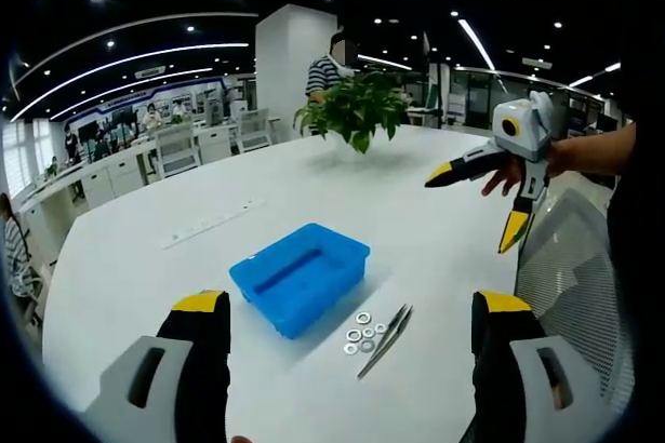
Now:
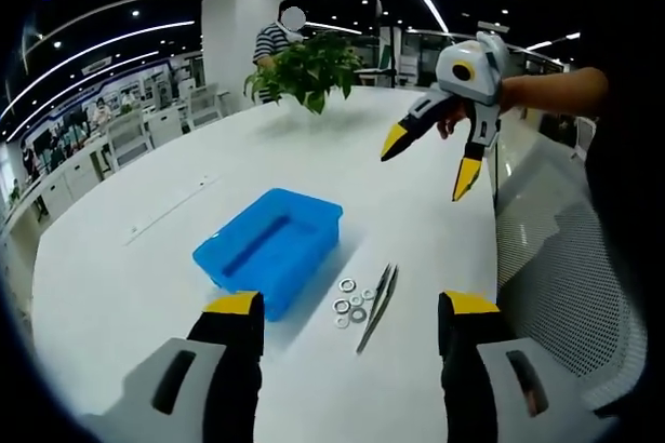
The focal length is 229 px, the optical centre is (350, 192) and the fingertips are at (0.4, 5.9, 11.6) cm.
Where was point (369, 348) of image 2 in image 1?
[371, 375]
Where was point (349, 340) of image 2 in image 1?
[354, 366]
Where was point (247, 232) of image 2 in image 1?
[281, 259]
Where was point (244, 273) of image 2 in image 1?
[273, 294]
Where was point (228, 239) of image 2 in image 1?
[263, 262]
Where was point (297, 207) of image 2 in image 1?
[330, 243]
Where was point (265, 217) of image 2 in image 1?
[299, 248]
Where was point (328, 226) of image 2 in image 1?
[354, 263]
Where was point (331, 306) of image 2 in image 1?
[345, 334]
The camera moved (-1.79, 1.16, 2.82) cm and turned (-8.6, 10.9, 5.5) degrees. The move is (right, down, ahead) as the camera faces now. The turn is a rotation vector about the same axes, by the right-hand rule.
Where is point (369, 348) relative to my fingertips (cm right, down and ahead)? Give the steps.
In image 1: (371, 375)
Lens distortion: too large to triangulate
Depth ≈ 18.6 cm
Right of the camera ≈ 1.9 cm
Down from the camera ≈ 15.2 cm
From the fingertips = (right, down, depth) − fingertips = (1.9, 15.2, 18.6) − (0.4, 5.9, 11.6) = (1.5, 9.3, 7.0) cm
Would closing now pinch that exact spot? no
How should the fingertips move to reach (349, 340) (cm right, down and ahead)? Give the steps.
In image 1: (354, 366)
Lens distortion: too large to triangulate
Depth ≈ 19.3 cm
Right of the camera ≈ 0.0 cm
Down from the camera ≈ 14.7 cm
From the fingertips = (right, down, depth) − fingertips = (0.0, 14.7, 19.3) − (0.4, 5.9, 11.6) = (-0.4, 8.8, 7.7) cm
Would closing now pinch that exact spot? no
